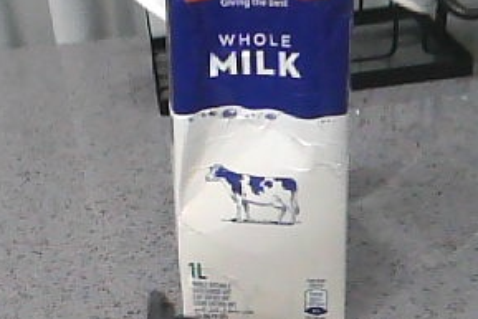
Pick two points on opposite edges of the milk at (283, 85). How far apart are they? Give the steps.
Physical size: about 6.7 cm
Opposite edges: (172, 85), (348, 85)
Size in pixels = 348 - 172 = 176 px
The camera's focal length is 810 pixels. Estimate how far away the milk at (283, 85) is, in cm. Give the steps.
Depth = focal length * physical size / size in pixels = 810 * 6.7 / 176 = 30.8 cm
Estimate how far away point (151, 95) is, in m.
0.63
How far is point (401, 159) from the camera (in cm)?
49.5
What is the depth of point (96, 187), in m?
0.52
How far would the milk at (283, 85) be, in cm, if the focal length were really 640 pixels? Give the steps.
Depth = focal length * physical size / size in pixels = 640 * 6.7 / 176 = 24.4 cm
